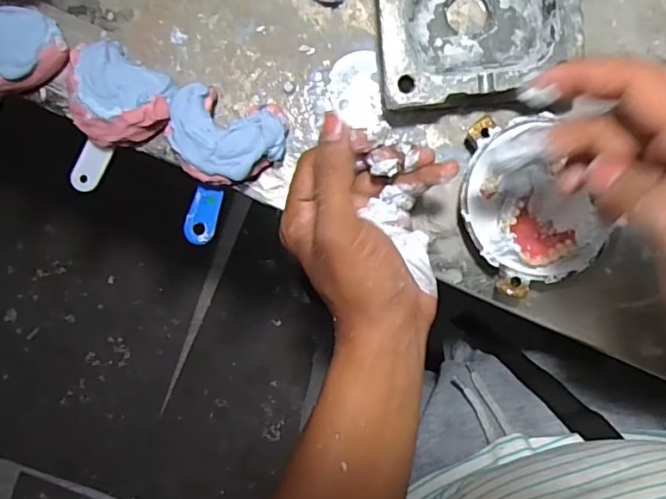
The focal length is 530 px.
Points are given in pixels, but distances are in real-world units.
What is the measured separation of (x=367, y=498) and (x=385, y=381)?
0.06 metres

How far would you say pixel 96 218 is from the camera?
4.095 feet

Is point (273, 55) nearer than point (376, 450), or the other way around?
point (376, 450)

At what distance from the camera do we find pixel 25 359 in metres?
1.29

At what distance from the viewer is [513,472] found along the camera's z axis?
0.31m

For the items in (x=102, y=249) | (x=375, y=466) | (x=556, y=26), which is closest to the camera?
(x=375, y=466)

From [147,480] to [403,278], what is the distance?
1.26m

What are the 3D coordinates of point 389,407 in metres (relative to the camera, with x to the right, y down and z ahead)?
(0.032, 0.088, 0.294)

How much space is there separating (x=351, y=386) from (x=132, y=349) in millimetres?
1123

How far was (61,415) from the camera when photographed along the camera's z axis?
1286 millimetres

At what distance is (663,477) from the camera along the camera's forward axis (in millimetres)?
270

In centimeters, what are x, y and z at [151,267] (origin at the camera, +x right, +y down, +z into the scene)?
(-43.3, 4.2, 126.9)

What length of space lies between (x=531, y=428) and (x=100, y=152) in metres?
0.37

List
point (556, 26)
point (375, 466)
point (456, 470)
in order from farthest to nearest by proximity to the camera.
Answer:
point (456, 470) → point (556, 26) → point (375, 466)

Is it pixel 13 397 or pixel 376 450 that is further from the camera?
pixel 13 397

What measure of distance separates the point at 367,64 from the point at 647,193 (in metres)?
0.22

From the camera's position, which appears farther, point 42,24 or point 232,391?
point 232,391

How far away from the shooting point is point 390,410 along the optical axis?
0.965 feet

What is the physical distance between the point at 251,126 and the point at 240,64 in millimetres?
60

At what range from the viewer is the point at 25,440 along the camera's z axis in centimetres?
130.6

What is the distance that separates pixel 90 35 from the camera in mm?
371

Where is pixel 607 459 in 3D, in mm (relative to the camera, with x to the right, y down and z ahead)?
(154, 118, 293)

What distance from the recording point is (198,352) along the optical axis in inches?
50.42
